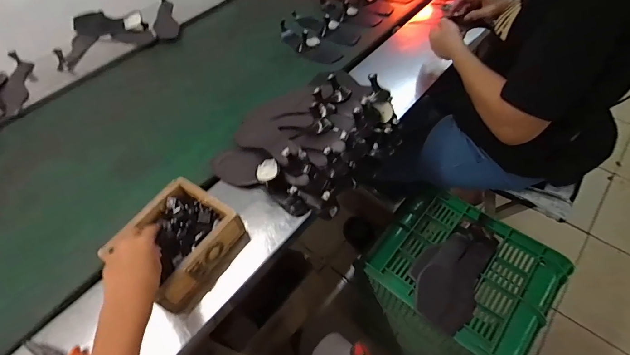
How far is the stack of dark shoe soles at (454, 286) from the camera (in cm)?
77.0
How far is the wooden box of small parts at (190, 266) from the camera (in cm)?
58.3
